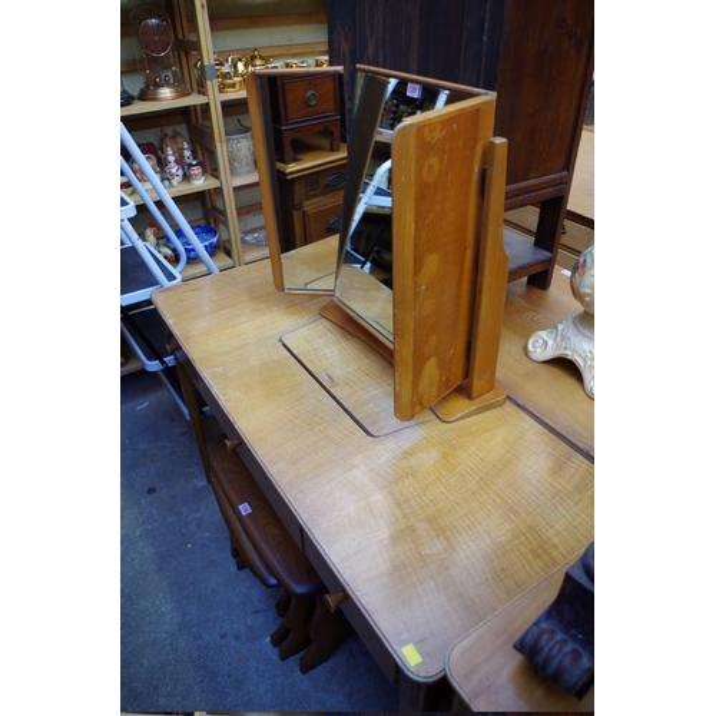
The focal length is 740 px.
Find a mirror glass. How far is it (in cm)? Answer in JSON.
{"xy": [375, 189], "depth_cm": 147.3}
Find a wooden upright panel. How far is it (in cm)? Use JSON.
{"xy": [436, 248], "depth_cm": 121.7}
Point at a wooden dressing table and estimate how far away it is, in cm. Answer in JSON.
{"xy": [405, 483], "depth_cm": 130.2}
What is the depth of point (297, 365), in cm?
157.8
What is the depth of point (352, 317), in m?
1.64
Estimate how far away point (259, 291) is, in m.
1.84
